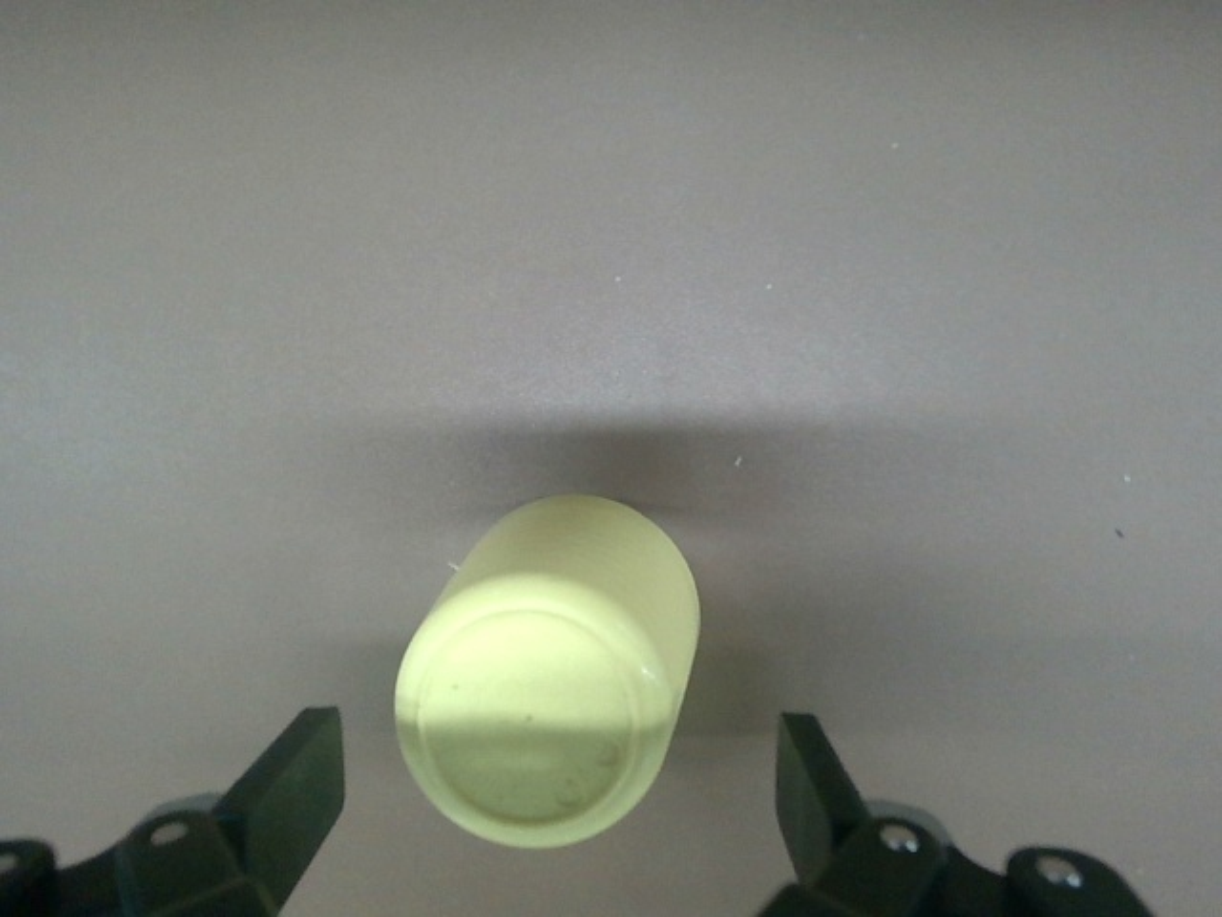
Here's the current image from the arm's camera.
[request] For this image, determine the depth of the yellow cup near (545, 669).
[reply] Roughly 14.0 centimetres.
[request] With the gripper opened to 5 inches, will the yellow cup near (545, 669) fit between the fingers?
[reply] Yep.
